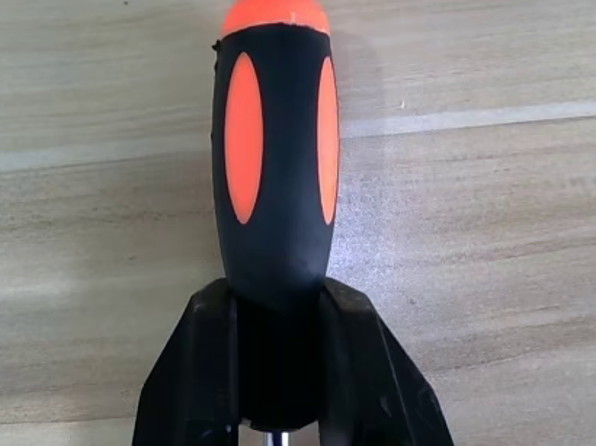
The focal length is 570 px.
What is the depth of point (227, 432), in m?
0.077
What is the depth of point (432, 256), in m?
0.124
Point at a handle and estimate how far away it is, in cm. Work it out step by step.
Pixel: (274, 125)
Edges: (212, 150), (337, 150)
Span in the image = 337 - 212 = 125 px
Actual span: about 2.3 cm
Distance from the camera = focal length * actual span / span in the image = 570 * 2.3 / 125 = 10.5 cm
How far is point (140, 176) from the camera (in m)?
0.127
